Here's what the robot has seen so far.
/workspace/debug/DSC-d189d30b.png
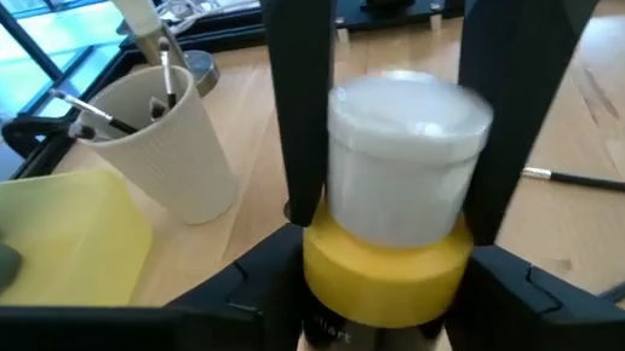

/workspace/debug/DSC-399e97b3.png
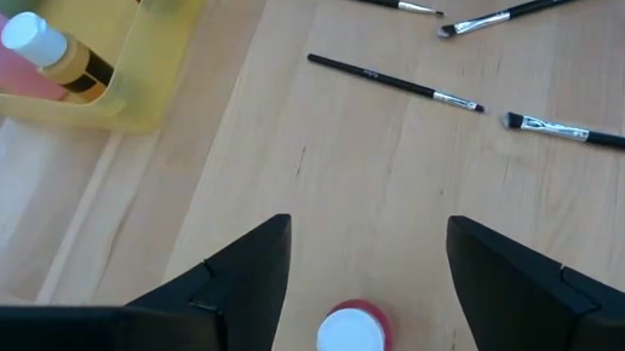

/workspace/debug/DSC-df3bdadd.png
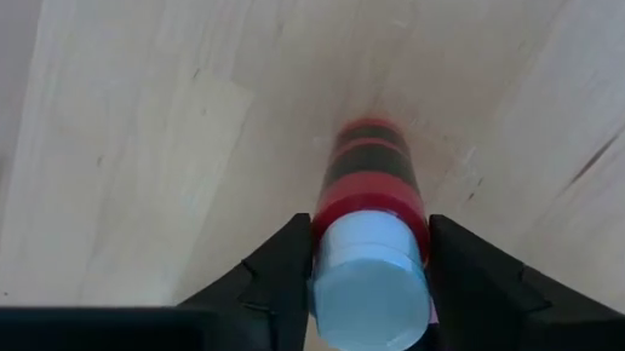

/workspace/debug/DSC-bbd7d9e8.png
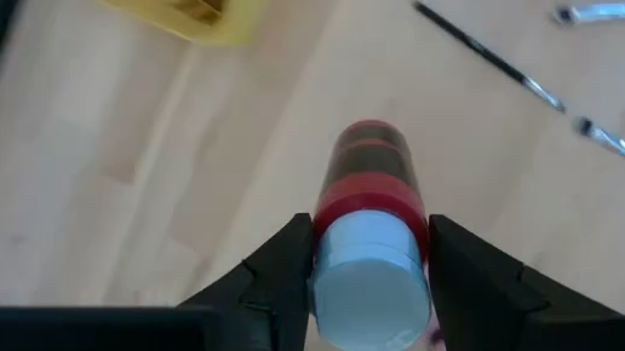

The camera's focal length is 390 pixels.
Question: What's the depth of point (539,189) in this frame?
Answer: ~300mm

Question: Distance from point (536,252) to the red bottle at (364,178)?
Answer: ~266mm

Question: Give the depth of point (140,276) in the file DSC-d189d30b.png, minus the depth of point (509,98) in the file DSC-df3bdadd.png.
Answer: 152mm

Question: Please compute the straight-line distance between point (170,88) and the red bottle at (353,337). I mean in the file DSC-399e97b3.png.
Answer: ~260mm

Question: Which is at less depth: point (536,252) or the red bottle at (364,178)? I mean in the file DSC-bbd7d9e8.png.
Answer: the red bottle at (364,178)

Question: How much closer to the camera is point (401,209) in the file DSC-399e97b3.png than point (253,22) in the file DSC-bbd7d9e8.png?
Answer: 45mm

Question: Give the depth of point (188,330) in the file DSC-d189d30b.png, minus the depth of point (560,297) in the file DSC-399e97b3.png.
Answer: -24mm

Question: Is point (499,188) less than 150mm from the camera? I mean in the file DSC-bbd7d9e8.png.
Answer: no

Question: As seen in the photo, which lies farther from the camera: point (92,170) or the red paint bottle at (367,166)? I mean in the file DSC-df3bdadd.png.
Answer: point (92,170)

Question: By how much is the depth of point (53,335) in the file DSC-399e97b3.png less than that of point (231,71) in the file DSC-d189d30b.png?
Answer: 446mm

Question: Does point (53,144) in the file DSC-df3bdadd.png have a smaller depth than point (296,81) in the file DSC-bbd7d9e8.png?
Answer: yes

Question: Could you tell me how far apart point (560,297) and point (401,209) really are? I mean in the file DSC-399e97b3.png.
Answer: ~204mm

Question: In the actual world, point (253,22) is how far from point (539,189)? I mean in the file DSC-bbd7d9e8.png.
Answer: ~262mm

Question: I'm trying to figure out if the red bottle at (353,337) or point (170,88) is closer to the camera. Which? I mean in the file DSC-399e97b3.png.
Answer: the red bottle at (353,337)

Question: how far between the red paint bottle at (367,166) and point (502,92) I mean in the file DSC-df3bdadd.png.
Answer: ~80mm

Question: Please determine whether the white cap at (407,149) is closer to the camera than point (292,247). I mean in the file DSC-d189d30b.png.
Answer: yes

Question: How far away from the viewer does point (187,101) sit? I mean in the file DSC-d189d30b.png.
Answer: ~259mm

